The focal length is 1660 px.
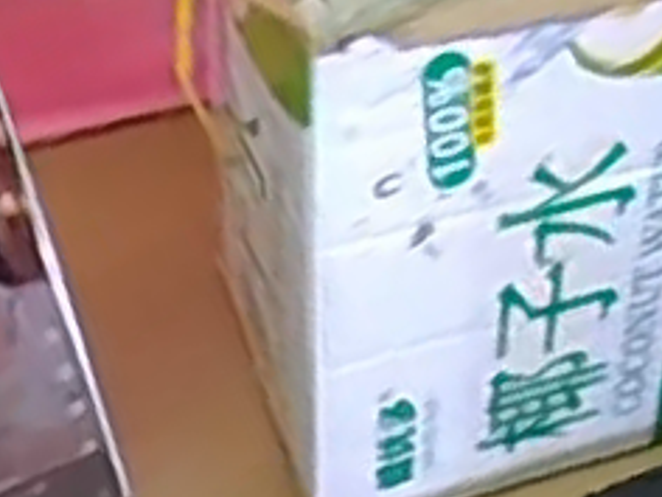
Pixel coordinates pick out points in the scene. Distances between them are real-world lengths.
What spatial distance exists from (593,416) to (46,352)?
0.19 m

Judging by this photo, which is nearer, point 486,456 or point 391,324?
point 391,324

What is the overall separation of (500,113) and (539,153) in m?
0.02

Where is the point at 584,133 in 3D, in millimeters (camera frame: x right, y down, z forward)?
(74, -34, 487)

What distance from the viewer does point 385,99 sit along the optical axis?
0.45m

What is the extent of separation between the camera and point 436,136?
18.27 inches

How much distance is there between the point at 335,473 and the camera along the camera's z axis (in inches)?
21.35

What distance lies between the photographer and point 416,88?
1.464ft

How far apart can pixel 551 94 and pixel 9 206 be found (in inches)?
7.27

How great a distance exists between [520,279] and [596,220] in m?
0.03

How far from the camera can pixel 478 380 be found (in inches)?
21.44

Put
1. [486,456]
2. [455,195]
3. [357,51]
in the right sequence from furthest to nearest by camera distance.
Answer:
[486,456], [455,195], [357,51]

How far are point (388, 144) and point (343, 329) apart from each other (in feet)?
0.22

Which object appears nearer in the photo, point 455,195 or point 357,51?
point 357,51

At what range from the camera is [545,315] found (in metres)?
0.53

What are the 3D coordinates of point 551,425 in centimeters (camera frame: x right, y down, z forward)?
(7.5, 6.0, 57.5)

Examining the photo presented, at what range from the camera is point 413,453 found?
1.823ft

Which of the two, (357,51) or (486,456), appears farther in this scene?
(486,456)

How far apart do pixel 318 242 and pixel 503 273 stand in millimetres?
69

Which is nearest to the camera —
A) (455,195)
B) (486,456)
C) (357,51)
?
(357,51)

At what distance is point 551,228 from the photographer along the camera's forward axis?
0.51 m

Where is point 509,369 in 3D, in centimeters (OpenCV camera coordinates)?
(5.8, 3.9, 54.4)

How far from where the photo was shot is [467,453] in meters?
0.56
